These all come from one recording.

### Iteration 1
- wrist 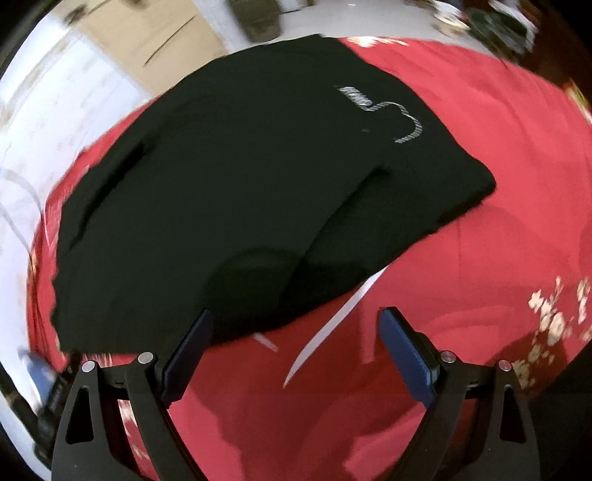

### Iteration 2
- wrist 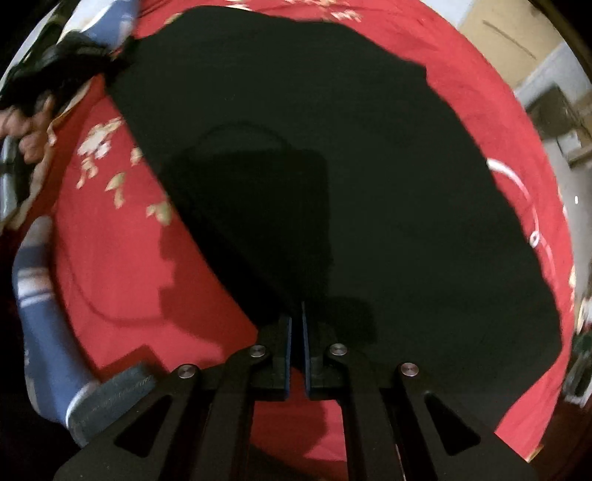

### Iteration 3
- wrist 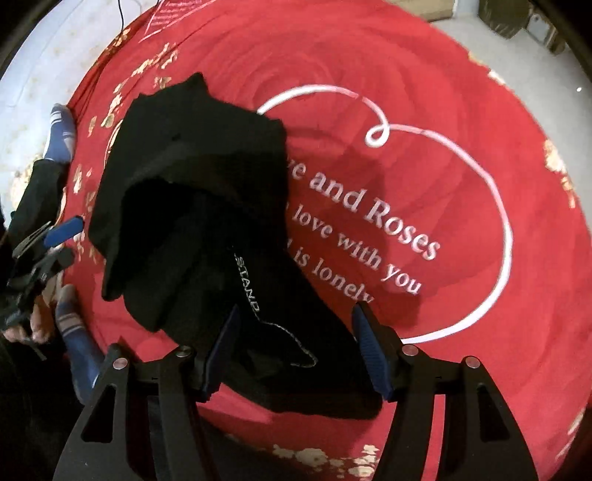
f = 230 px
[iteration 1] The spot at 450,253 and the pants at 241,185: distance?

11.6 centimeters

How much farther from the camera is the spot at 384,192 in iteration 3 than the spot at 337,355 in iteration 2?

5.7 centimeters

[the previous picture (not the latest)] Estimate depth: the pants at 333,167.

12.9 centimeters

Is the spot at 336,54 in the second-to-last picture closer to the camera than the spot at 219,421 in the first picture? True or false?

false

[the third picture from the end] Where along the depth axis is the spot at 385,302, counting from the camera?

9.2 centimeters

